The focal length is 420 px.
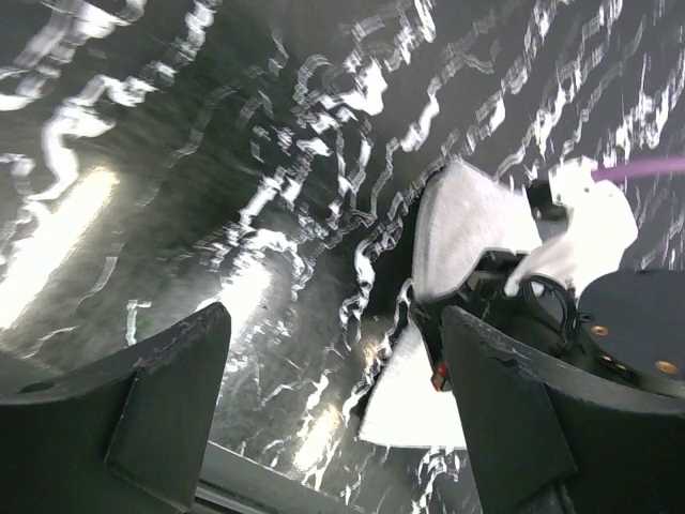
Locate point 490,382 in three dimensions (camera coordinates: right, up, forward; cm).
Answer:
(3.6, -3.0, 10.2)

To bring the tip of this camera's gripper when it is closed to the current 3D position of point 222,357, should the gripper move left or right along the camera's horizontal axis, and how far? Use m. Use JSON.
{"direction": "left", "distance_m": 0.039}

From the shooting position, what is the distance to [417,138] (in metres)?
0.35

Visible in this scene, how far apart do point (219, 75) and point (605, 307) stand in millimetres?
265

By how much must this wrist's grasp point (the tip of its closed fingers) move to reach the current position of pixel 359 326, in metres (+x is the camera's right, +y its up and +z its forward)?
(0.014, -0.035, 0.197)

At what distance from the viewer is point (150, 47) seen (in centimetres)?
26.4

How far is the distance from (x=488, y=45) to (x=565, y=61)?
0.10m

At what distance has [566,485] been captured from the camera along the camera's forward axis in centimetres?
6.8

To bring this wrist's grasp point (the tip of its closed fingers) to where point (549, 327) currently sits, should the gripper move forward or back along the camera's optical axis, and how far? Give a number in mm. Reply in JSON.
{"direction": "forward", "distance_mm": 88}

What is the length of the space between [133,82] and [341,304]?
213 millimetres

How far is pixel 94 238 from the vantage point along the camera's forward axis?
265 mm

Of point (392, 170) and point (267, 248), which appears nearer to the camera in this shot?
point (267, 248)

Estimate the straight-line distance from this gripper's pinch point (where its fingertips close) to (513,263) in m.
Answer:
0.15

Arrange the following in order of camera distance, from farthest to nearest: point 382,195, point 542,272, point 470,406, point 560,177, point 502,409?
point 382,195, point 542,272, point 560,177, point 470,406, point 502,409

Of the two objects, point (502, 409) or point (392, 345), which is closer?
point (502, 409)

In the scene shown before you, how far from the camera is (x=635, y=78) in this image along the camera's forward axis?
44.0 centimetres

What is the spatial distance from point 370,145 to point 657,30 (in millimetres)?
370

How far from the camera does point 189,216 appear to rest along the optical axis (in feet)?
0.94

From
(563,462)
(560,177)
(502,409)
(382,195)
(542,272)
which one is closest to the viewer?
(563,462)

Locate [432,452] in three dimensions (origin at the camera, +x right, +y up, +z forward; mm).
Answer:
(84, -181, 393)

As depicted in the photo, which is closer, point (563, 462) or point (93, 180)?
point (563, 462)

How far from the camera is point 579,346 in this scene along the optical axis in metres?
0.16

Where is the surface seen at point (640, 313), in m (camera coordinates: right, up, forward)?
(0.107, -0.019, 0.149)

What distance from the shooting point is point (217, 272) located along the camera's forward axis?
297 mm

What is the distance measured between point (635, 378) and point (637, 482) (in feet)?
0.32

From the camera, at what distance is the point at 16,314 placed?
0.25m
